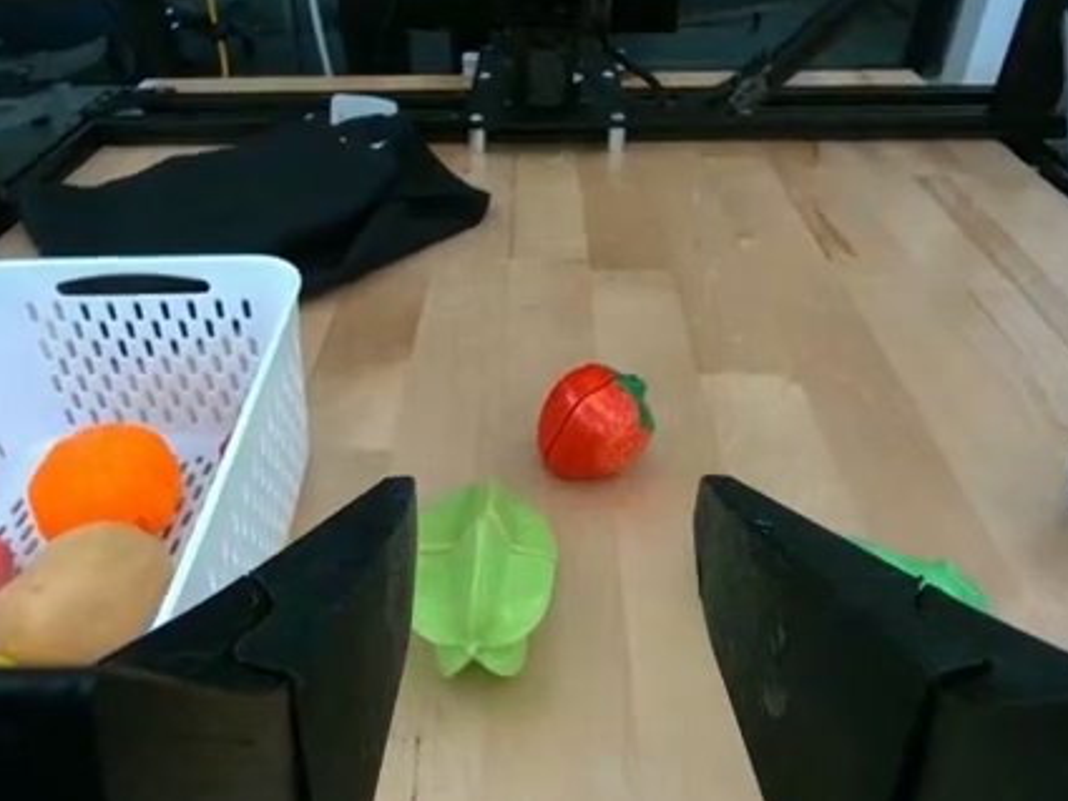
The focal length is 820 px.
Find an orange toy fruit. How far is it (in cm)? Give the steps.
Pixel: (109, 478)
Endpoints: (30, 484), (178, 477)
Apparent size = sqrt((178 - 30)**2 + (484 - 477)**2) = 148 px
True size ~ 5.1 cm
Depth = focal length * true size / apparent size = 820 * 5.1 / 148 = 28.3 cm
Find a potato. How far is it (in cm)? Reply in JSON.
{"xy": [74, 606], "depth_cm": 24.0}
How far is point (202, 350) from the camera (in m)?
0.34
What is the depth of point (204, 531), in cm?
20.7
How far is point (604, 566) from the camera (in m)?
0.30
